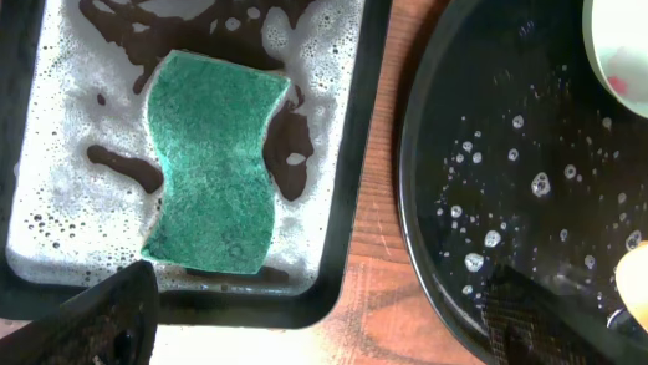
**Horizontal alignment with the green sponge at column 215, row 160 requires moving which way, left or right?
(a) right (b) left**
b

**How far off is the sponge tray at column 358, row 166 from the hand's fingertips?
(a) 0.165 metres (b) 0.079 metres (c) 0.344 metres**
a

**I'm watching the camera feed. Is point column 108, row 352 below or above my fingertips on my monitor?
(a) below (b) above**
a

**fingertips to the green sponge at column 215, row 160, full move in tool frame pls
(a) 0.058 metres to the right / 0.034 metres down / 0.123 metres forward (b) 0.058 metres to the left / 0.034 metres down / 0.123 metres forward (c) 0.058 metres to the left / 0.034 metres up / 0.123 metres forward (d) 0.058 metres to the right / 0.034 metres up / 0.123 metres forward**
b

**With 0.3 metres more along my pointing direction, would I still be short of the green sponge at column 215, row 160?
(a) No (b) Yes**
a

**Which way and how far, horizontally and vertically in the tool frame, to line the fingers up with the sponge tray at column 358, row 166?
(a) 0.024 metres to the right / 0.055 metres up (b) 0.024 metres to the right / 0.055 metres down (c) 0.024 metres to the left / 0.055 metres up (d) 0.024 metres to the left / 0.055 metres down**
b

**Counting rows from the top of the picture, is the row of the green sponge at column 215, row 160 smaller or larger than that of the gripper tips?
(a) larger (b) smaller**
b

